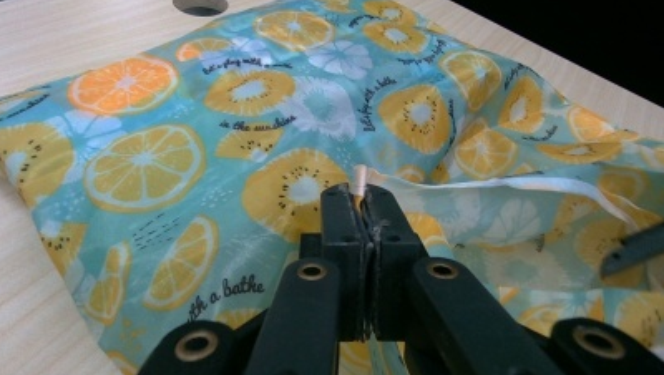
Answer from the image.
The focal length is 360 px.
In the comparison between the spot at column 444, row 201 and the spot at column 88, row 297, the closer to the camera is the spot at column 88, row 297.
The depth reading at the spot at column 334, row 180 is 16.2 centimetres.
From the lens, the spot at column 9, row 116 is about 16.2 centimetres away.
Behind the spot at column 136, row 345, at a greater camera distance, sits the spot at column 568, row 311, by 6.2 centimetres.
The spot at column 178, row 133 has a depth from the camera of 16.3 centimetres.
